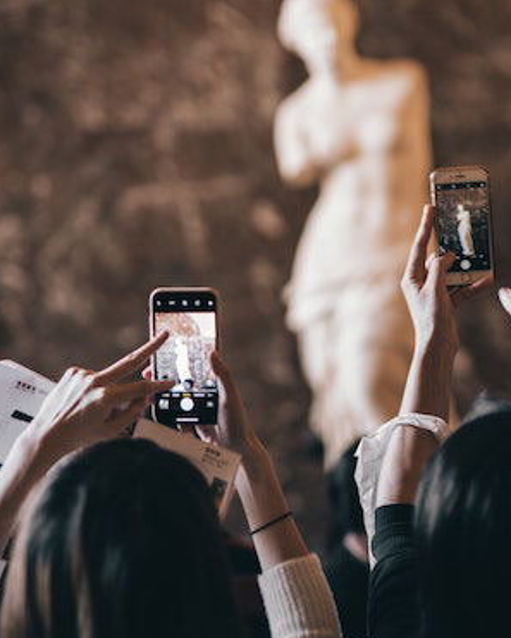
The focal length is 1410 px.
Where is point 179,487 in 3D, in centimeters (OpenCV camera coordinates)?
(-7, 16, 131)

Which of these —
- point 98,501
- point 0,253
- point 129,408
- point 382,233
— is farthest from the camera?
point 0,253

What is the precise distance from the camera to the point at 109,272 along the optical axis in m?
7.54

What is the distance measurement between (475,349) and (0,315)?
8.27 feet

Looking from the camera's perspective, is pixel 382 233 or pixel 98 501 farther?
pixel 382 233

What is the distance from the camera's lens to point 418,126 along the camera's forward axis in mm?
6501

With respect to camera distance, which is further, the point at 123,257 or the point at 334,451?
the point at 123,257

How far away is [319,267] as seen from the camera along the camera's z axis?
6.51 metres

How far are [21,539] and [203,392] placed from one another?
49 cm

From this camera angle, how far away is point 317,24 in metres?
6.67

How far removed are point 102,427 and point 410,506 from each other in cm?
35

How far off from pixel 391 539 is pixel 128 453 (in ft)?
1.11

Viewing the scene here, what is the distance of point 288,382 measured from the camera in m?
7.51

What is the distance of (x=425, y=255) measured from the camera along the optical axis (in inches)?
73.4

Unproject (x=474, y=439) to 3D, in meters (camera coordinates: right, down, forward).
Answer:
(0.21, 0.11, 1.32)

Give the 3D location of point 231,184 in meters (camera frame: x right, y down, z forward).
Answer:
(-0.13, -0.72, 7.62)

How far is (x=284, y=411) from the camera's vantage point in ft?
24.6

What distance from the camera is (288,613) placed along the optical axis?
4.87 ft

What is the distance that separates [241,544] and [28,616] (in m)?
1.49

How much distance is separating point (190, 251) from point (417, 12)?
1.80 m

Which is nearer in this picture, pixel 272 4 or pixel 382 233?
pixel 382 233

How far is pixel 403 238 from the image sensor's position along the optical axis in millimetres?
6363

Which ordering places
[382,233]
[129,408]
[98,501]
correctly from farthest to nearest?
[382,233], [129,408], [98,501]
